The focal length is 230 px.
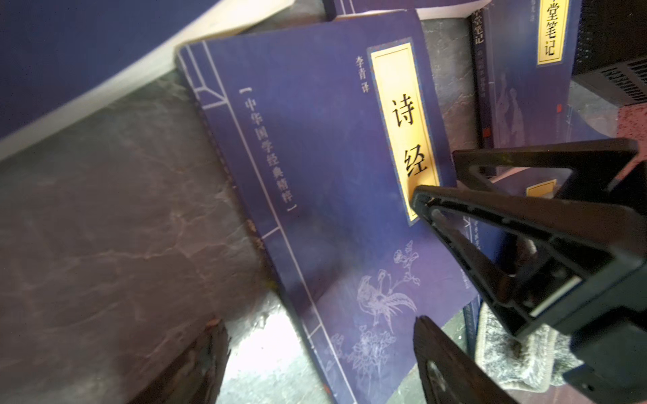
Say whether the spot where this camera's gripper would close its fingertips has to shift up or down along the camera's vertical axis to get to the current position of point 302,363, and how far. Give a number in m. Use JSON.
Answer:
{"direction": "down", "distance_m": 0.029}

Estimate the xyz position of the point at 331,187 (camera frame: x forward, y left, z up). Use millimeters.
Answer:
(109, -5, 6)

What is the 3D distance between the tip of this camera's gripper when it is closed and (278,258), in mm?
33

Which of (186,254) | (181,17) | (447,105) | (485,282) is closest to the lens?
(181,17)

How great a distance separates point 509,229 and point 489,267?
1.20 inches

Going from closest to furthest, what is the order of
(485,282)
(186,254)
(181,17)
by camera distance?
(181,17) < (186,254) < (485,282)

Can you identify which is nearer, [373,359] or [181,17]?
[181,17]

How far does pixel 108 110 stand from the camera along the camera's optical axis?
0.08m

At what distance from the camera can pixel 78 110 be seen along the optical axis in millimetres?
69

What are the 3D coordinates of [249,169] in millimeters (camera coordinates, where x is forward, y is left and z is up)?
(90, 28, 11)

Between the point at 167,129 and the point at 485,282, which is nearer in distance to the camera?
the point at 167,129

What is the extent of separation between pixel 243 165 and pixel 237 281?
4.8 centimetres

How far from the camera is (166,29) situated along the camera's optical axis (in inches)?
2.68

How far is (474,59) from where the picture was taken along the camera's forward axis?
0.591 ft

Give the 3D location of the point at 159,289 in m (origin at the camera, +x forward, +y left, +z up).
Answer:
(0.087, 0.061, -0.032)

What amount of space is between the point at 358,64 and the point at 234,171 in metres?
0.08

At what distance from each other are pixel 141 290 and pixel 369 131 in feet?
0.39

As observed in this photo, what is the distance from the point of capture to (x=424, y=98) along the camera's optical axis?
0.461 ft

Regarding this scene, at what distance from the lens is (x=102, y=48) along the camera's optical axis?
0.06 meters

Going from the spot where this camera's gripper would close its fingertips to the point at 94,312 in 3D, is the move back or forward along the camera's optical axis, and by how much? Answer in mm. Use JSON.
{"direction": "back", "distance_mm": 17}

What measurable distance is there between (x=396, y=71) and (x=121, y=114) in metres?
0.13

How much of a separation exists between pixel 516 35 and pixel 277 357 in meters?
0.28

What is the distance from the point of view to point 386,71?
0.405 ft

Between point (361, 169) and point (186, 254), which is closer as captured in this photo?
point (186, 254)

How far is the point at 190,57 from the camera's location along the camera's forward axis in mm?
77

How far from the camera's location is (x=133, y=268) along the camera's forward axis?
0.08 meters

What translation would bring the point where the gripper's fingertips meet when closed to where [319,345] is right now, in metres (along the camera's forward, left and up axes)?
(0.015, 0.001, -0.015)
